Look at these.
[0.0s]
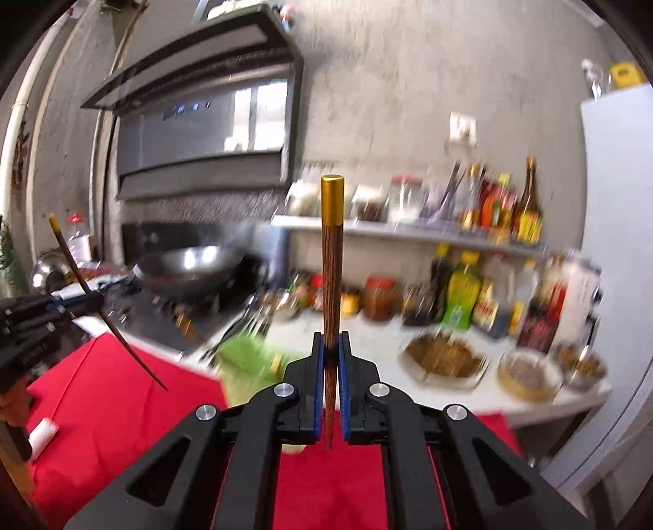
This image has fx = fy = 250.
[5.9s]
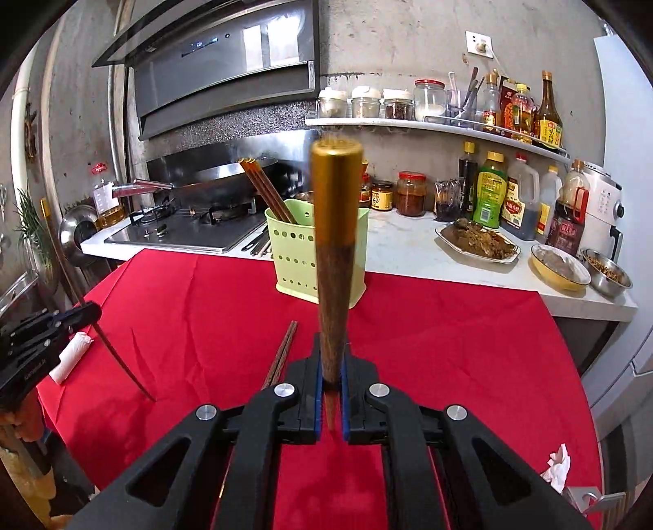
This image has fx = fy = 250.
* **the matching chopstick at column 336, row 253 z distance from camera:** 0.045m
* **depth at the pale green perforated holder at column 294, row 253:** 0.359m
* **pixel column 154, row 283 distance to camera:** 0.445m
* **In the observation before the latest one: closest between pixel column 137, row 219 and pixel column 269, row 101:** pixel column 269, row 101
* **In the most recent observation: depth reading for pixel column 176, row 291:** 0.421m
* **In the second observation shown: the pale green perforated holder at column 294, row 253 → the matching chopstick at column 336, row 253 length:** 0.320m
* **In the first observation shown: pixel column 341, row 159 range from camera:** 0.695m
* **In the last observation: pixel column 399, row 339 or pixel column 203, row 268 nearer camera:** pixel column 399, row 339
